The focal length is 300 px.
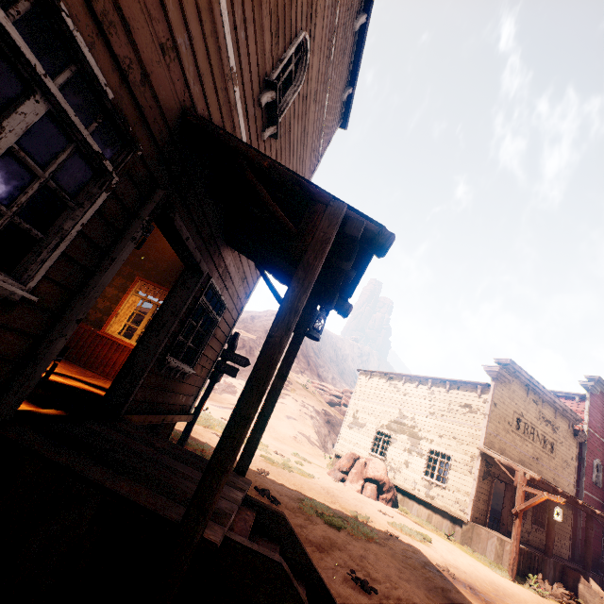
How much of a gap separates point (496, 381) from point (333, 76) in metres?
15.6

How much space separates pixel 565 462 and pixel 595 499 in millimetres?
5125

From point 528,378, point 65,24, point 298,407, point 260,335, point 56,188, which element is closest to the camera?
point 65,24

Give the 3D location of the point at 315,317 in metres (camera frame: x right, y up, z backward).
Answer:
(0.19, -0.21, -4.11)

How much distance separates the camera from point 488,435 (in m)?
14.6

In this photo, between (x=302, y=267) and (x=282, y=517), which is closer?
(x=302, y=267)

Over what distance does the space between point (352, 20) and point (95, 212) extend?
7992 mm

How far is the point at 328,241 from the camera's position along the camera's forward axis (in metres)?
2.53

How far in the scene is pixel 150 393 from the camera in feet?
15.2

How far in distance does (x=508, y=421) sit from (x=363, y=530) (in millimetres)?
11976

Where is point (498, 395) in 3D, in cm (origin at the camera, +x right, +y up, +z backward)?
(1008, -481, -1548)

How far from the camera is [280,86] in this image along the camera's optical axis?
4961 mm

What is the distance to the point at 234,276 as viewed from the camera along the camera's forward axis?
6.17 meters

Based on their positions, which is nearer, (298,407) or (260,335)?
(298,407)

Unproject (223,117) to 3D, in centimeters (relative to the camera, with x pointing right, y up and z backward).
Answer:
(-95, 222, -364)

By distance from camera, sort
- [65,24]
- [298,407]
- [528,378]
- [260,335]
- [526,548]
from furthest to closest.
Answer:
1. [260,335]
2. [298,407]
3. [528,378]
4. [526,548]
5. [65,24]

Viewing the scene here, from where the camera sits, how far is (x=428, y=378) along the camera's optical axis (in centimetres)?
1827

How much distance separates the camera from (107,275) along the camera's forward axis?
269 cm

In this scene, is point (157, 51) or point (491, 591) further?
point (491, 591)

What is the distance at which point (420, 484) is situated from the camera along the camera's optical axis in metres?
15.7

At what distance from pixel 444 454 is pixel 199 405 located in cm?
1368

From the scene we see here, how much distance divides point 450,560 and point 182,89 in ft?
43.9

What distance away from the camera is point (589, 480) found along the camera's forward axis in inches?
777
